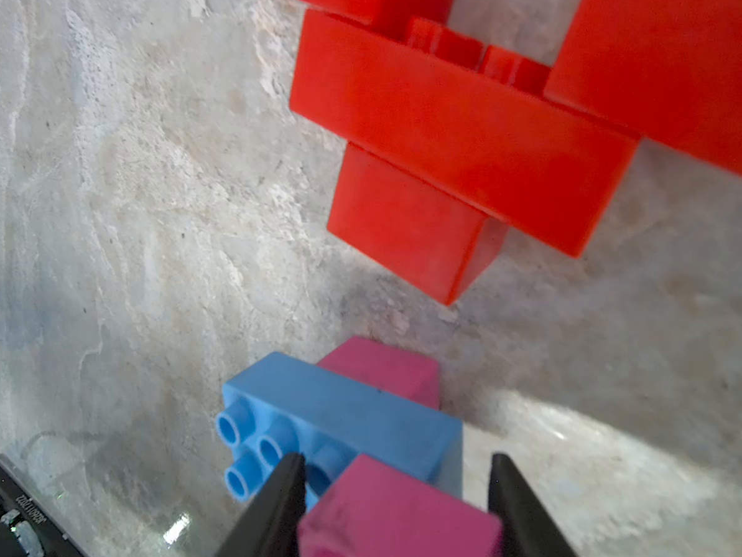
Measure how far the pink brick near <398, 546> is from the gripper's fingertips. Use inches. Round it. Number only.
=> 1
In this image, how far are the gripper's fingertips from the red lego near <705, 61>? Use inches. Round it. Number only.
=> 4
does the tool need to go right to center on the blue brick near <295, 409>
=> No
